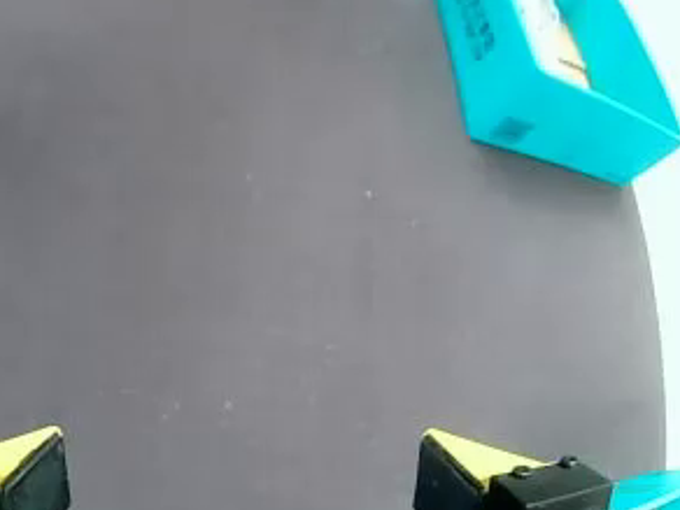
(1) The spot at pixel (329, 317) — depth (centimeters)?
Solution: 42.8 cm or so.
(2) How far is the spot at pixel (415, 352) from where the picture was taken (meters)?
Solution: It's about 0.446 m away.
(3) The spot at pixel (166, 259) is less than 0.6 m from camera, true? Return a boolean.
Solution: True
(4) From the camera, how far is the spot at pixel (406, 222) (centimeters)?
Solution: 49.0 cm from the camera.
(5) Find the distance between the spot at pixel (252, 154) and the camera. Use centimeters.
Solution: I'd estimate 45.6 cm.
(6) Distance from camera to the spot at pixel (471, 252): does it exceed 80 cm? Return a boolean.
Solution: False
